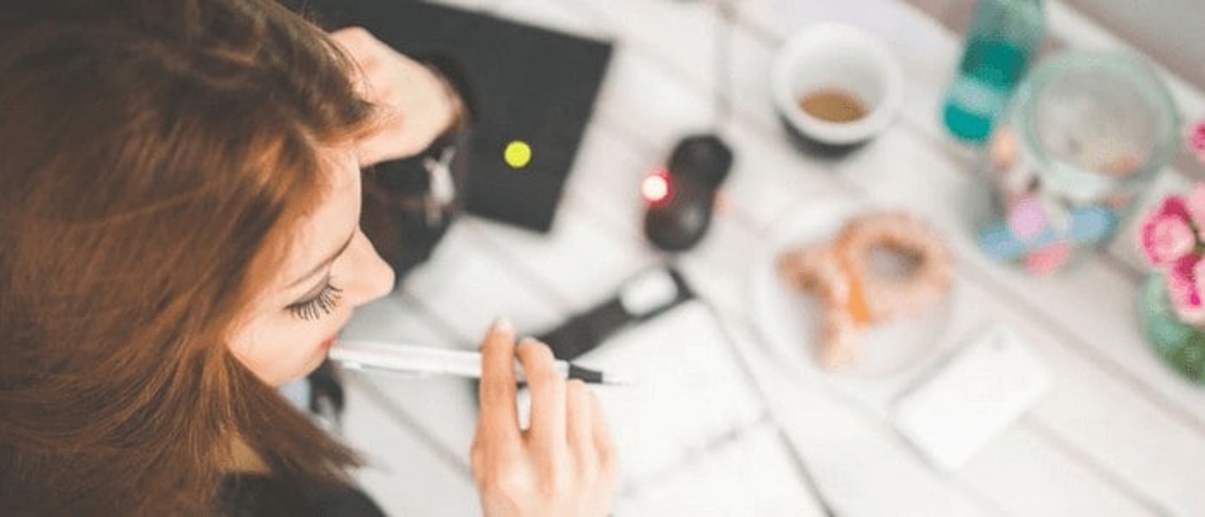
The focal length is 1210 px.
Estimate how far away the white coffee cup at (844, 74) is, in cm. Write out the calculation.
Opposite edges: (834, 22), (835, 157)
Real span ≈ 9.5 cm
Span in pixels = √((835 - 834)² + (157 - 22)²) = 135 px
Distance from the camera = focal length · real span / span in pixels = 1210 · 9.5 / 135 = 85.1 cm
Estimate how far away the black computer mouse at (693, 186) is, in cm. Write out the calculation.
Opposite edges: (706, 133), (661, 251)
Real span ≈ 9.0 cm
Span in pixels = √((706 - 661)² + (251 - 133)²) = 126 px
Distance from the camera = focal length · real span / span in pixels = 1210 · 9.0 / 126 = 86.4 cm
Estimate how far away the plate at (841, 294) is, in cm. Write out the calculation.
Opposite edges: (752, 295), (951, 295)
Real span ≈ 14.1 cm
Span in pixels = 951 - 752 = 199 px
Distance from the camera = focal length · real span / span in pixels = 1210 · 14.1 / 199 = 85.7 cm
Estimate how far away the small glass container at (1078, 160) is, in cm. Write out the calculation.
Opposite edges: (1060, 51), (1060, 268)
Real span ≈ 14.4 cm
Span in pixels = 268 - 51 = 217 px
Distance from the camera = focal length · real span / span in pixels = 1210 · 14.4 / 217 = 80.3 cm
